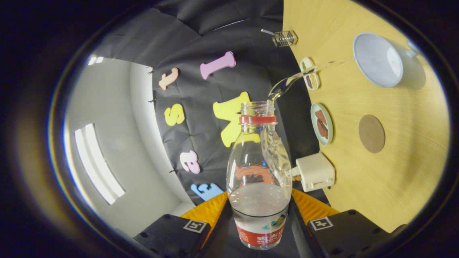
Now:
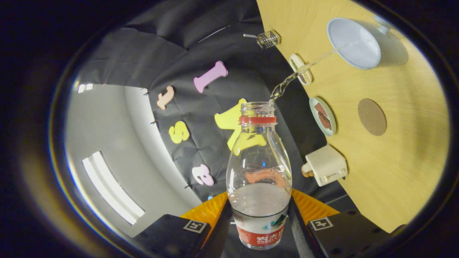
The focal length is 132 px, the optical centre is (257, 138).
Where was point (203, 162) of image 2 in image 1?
[192, 148]
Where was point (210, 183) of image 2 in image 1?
[196, 171]
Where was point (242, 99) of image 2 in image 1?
[245, 93]
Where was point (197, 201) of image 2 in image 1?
[180, 188]
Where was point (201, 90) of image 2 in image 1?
[205, 77]
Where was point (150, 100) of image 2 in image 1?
[152, 79]
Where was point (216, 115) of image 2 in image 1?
[215, 104]
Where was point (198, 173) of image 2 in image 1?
[185, 158]
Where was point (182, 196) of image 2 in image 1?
[165, 180]
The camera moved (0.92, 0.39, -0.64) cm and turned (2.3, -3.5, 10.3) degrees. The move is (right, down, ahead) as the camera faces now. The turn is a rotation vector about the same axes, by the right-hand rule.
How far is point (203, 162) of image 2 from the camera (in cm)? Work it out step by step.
In image 1: (192, 148)
Lens distortion: too large to triangulate
Estimated depth: about 107.1 cm
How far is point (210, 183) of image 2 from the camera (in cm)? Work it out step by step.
In image 1: (196, 171)
Lens distortion: too large to triangulate
Estimated depth: about 111.8 cm
